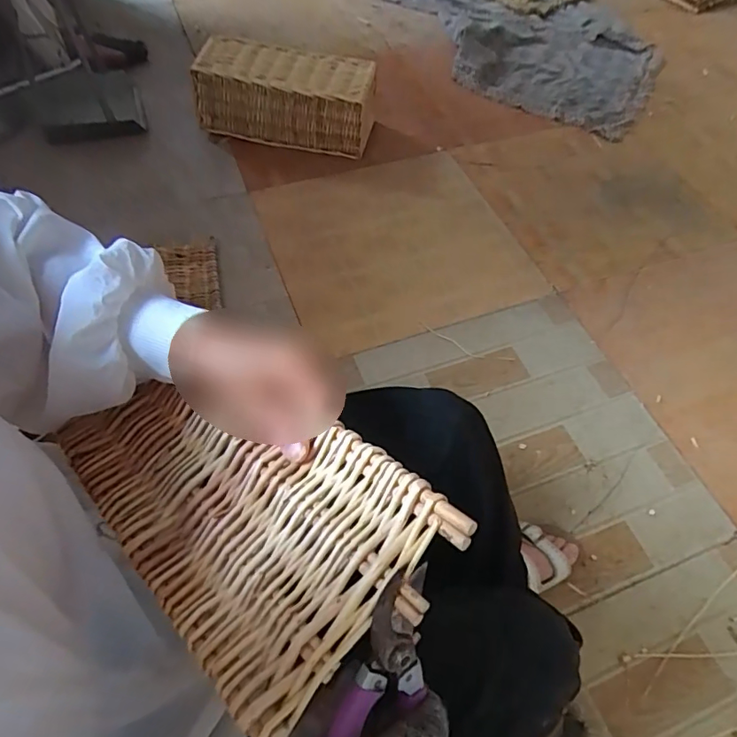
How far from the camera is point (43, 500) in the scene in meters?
0.314

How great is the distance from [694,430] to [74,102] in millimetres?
1869

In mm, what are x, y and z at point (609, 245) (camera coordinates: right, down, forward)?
(693, -352, 1452)

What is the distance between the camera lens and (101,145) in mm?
1501

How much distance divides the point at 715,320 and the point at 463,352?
0.684 m

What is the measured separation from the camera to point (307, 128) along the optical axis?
1.458 meters

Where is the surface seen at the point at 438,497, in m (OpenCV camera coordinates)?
(0.038, 0.070, 0.273)

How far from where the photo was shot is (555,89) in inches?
73.76

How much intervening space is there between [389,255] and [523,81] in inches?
43.25

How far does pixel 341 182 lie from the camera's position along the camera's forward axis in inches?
60.12

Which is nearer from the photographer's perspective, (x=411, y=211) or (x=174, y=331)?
(x=174, y=331)

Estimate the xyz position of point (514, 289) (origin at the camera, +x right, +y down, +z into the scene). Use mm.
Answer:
(360, -196, 1251)

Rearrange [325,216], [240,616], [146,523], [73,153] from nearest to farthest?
1. [240,616]
2. [146,523]
3. [325,216]
4. [73,153]

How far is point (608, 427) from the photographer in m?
1.040

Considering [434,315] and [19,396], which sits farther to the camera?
[434,315]

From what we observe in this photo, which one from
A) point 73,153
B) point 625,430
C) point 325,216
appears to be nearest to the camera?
point 625,430

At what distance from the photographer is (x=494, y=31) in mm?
2037

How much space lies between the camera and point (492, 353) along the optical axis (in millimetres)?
1126

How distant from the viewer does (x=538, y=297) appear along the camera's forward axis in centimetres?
124.3

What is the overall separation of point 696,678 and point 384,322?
866 millimetres

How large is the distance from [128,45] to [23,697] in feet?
7.255

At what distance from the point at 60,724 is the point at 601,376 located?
1.097 metres
